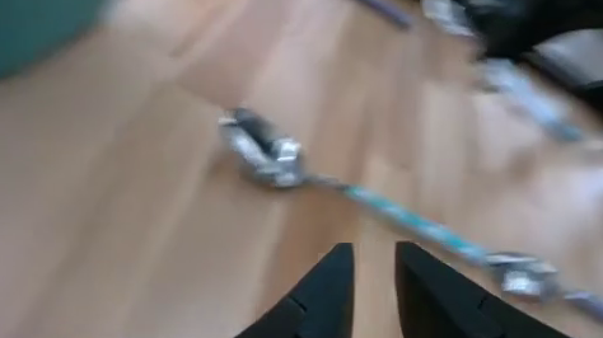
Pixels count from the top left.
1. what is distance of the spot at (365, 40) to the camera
15.1 inches
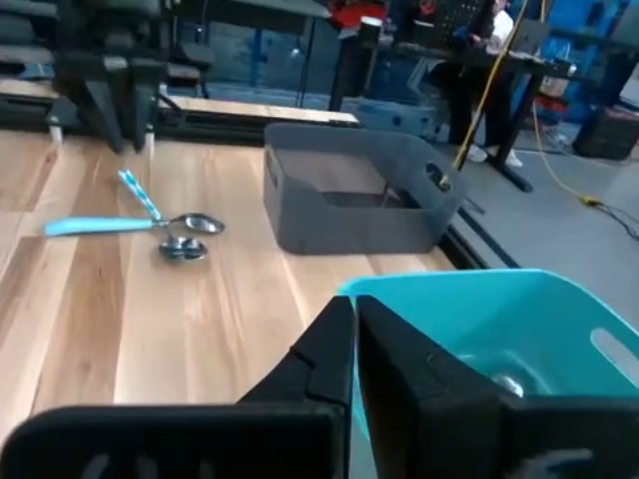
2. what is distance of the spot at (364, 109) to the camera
135.1 inches
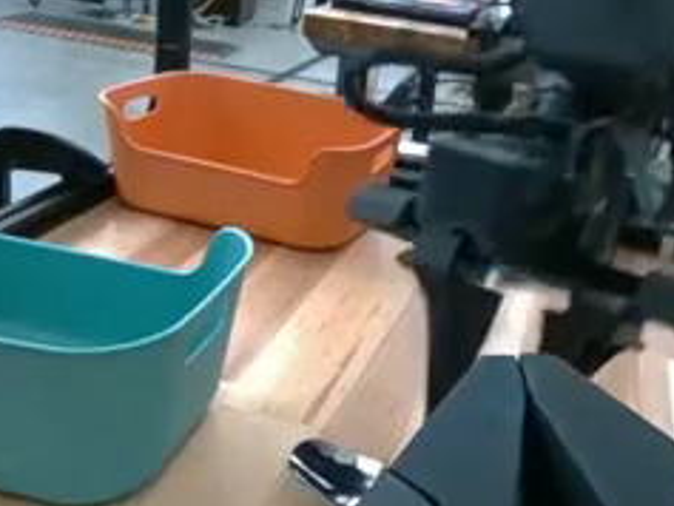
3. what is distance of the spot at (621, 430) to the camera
3.2 inches
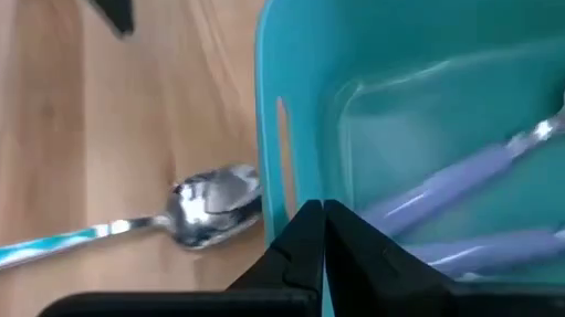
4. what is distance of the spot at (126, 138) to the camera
7.6 inches
